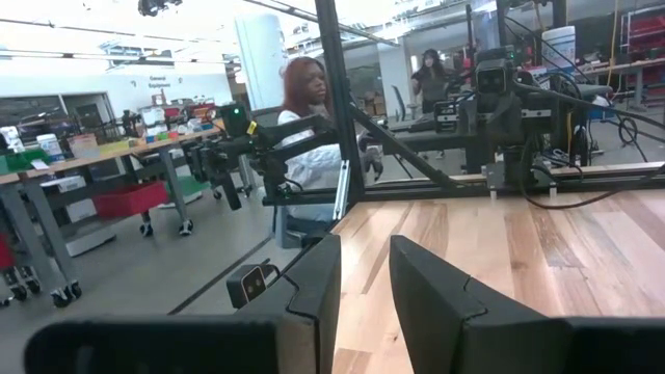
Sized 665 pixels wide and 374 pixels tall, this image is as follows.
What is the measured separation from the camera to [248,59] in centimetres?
434.3

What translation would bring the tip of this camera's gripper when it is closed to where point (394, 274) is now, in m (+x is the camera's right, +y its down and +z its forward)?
(0.007, 0.006, -0.011)

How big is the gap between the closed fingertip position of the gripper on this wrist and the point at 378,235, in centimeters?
52.9

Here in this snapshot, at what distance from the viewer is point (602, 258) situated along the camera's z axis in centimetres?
43.4

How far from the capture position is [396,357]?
34.1 centimetres

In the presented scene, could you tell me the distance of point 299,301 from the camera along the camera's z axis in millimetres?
64

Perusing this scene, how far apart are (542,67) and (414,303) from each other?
1.560m

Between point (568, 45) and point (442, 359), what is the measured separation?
162.9 cm

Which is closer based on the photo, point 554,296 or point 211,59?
point 554,296

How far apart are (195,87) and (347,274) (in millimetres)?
5248

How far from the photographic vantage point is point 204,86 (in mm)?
5062

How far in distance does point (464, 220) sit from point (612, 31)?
5.478 metres

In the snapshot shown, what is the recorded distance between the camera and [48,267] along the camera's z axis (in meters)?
2.477

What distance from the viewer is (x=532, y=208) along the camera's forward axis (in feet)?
2.029

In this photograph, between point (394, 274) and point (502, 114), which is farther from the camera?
point (502, 114)

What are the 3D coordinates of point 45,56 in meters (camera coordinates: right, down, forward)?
(-3.810, -1.757, 4.428)

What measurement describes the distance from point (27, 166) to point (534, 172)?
2840 mm

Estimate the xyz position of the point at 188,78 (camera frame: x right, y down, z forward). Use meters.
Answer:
(-2.157, -1.653, 5.001)

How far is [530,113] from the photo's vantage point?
551 mm

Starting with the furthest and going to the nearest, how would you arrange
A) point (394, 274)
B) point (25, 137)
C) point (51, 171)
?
point (25, 137) → point (51, 171) → point (394, 274)

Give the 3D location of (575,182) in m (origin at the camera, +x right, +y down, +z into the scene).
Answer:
(0.473, -0.015, 0.658)

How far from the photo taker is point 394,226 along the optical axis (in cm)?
65.4

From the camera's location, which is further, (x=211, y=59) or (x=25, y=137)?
(x=211, y=59)

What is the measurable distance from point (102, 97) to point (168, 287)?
3.709 metres

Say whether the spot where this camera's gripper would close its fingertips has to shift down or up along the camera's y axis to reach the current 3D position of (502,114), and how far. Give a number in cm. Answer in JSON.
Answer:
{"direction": "up", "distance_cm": 13.8}

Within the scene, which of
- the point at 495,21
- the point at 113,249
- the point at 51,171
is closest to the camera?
the point at 495,21

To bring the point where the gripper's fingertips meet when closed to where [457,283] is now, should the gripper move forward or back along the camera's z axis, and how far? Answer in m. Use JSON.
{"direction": "back", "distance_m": 0.036}
